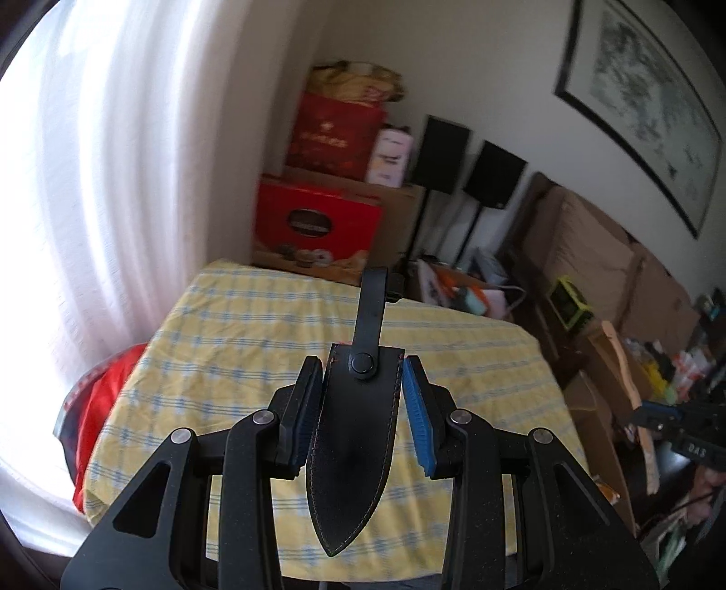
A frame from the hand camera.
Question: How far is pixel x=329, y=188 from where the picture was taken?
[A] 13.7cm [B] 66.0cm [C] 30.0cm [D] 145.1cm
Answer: [B]

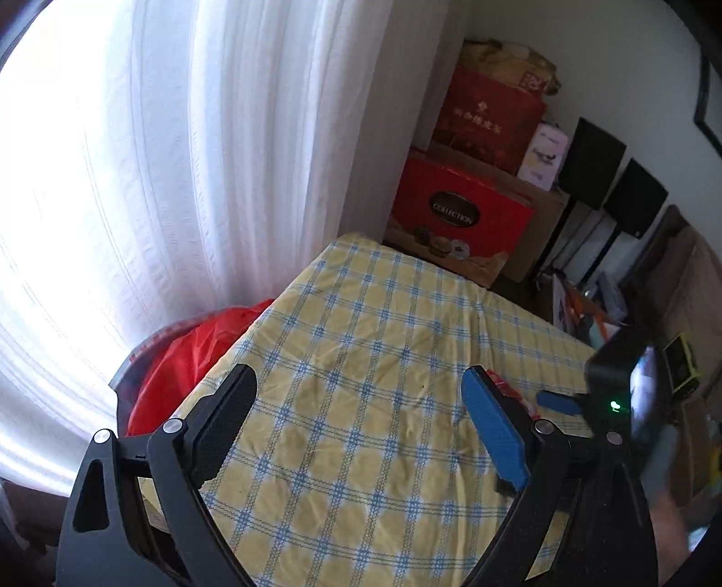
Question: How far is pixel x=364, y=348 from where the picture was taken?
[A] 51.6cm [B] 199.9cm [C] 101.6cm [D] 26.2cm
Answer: [D]

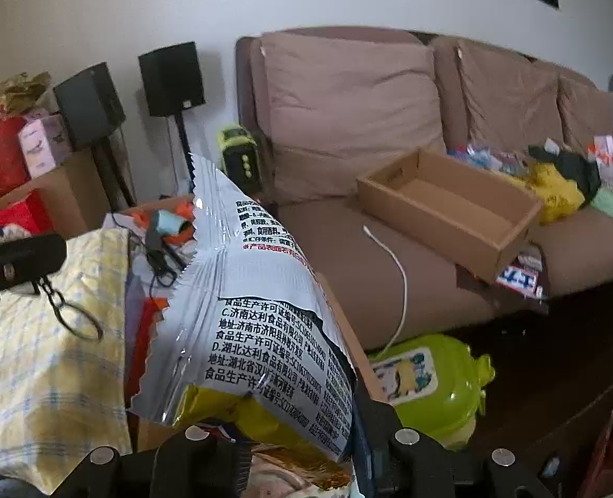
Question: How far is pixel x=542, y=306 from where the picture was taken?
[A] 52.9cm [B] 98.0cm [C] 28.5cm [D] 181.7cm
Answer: [A]

